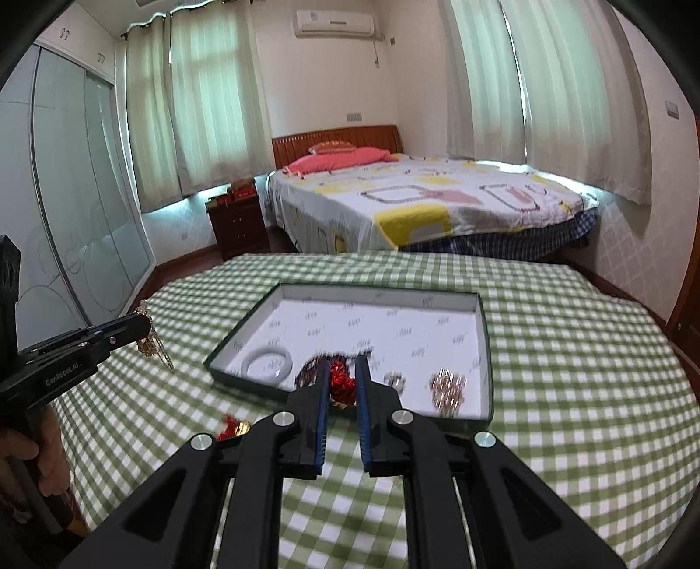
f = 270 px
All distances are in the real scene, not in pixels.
(1) The spot at 410,395 to the spot at 150,384, how far?
Solution: 37.4 cm
(2) ok so the spot at 291,435 and the spot at 267,243, which one is further away from the camera in this shot
Solution: the spot at 267,243
(3) need distance the spot at 419,183 to the spot at 291,435
Solution: 106.4 cm
(4) Depth check: is the spot at 467,268 in front of the spot at 410,395 from the camera's point of view? (yes/no)
Solution: no
(5) Which has more distance from the camera: the spot at 419,183 or the spot at 271,310?
Solution: the spot at 419,183
(6) The spot at 150,384 — depth?
Solution: 32.2 cm
